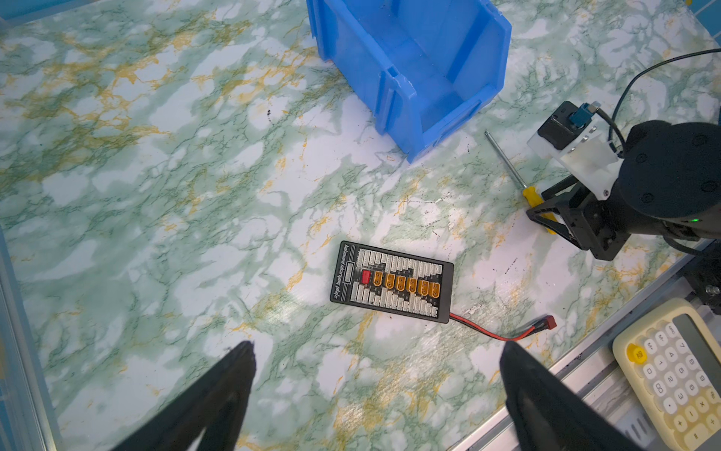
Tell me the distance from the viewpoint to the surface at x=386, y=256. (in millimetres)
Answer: Roughly 311 millimetres from the viewpoint.
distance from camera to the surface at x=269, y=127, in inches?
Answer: 13.6 inches.
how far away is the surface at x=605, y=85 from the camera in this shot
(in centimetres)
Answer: The depth is 42.1 centimetres.
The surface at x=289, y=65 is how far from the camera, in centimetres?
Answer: About 36.8 centimetres from the camera.
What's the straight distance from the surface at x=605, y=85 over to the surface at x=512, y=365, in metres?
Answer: Looks like 0.539 metres.
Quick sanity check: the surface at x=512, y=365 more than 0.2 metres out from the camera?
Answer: no
